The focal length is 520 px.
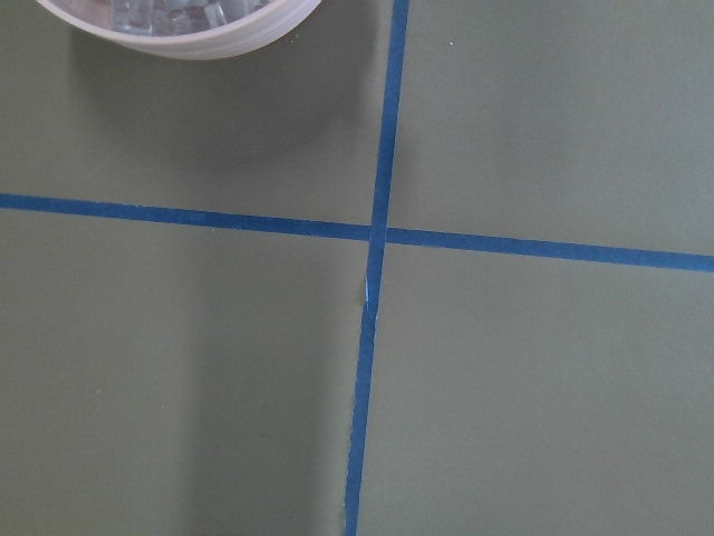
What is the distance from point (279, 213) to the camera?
0.34m

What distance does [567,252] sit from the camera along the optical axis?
328mm

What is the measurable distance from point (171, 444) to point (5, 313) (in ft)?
0.48

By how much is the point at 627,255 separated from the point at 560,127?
0.298 feet

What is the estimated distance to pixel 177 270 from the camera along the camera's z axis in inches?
13.56

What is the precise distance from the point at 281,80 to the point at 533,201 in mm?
181

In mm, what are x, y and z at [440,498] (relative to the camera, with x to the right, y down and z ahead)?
(53, 151, 336)

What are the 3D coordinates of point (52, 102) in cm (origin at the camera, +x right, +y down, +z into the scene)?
(-20.7, -11.1, 34.8)

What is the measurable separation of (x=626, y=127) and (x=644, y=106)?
1.7 centimetres

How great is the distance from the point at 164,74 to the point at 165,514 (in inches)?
11.62

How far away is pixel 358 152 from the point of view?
1.099 feet

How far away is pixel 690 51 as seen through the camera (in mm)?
320

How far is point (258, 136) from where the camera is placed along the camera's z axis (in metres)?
0.34

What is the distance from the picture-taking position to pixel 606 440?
12.93 inches

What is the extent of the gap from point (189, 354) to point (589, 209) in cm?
27.7

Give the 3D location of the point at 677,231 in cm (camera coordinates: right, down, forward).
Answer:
(20.0, -2.2, 32.3)

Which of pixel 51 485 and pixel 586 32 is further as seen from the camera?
pixel 51 485

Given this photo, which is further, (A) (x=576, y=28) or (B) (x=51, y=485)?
(B) (x=51, y=485)

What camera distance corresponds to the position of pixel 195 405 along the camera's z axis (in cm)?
34.5

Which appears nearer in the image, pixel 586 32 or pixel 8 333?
pixel 586 32

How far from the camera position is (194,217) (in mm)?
343
